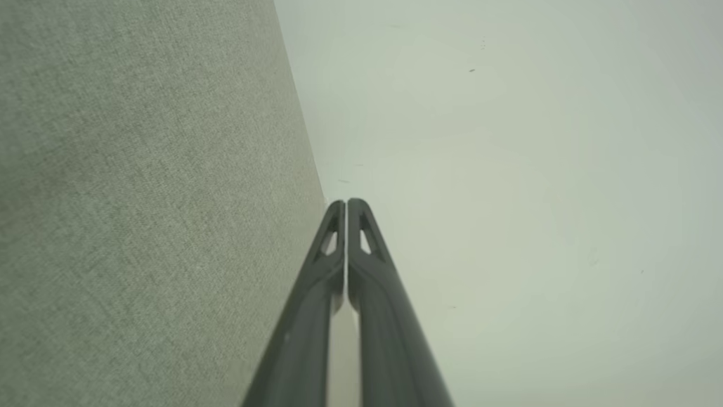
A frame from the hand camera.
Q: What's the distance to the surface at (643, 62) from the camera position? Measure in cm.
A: 38.9 centimeters
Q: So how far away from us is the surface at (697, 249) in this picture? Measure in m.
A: 0.477 meters
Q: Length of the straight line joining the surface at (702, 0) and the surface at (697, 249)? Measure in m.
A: 0.326 meters
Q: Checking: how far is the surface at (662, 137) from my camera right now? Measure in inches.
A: 16.6 inches
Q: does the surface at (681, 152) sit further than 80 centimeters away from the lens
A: no
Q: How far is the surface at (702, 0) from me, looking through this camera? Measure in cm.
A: 34.6 centimeters
